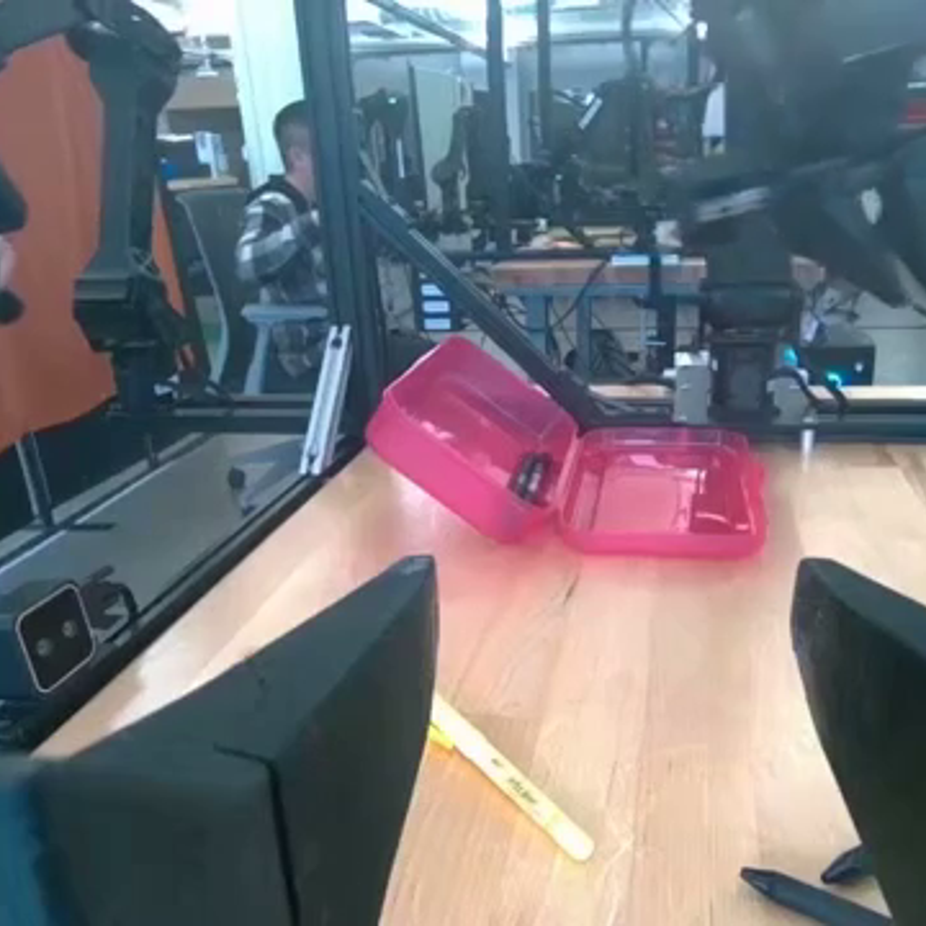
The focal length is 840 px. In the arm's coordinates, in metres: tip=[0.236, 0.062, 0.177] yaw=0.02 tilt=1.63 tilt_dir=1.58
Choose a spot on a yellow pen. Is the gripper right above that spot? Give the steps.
Yellow pen: pixel (453, 734)
Going straight down, the gripper lands: below the picture
Error right in the picture ≈ -0.058 m
Error up in the picture ≈ 0.214 m
Picture right, in the arm's axes = (cos(yaw), sin(yaw)) = (cos(0.02), sin(0.02)) = (1.000, 0.020)
Picture up, in the arm's axes = (-sin(yaw), cos(yaw)) = (-0.020, 1.000)
Move = error right * picture right + error up * picture up = -0.058 * (1.000, 0.020) + 0.214 * (-0.020, 1.000) = (-0.062, 0.213) m
Target = tip + move = (0.236, 0.062) + (-0.062, 0.213) = (0.174, 0.275) m
Distance to move = sqrt((-0.062)^2 + 0.213^2) = 0.222 m
Lined up (within 0.02 m)? 0.222 >= 0.02, so no
